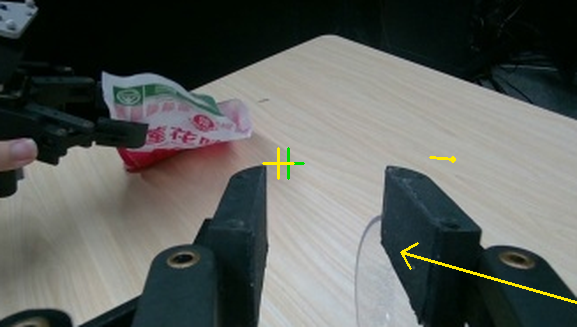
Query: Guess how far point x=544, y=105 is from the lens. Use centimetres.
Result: 147.1
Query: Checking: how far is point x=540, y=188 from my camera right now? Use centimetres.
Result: 35.4
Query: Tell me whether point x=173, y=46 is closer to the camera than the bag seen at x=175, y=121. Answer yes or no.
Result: No.
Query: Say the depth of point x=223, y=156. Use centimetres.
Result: 45.0
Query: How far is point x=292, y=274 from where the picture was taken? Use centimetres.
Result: 31.4
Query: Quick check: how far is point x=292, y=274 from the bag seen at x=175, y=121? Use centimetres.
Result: 17.5
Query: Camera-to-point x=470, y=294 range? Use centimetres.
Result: 7.3
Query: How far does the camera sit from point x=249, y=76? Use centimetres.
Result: 59.8
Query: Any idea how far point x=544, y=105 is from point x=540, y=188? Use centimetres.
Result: 137.1
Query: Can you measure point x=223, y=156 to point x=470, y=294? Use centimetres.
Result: 39.4
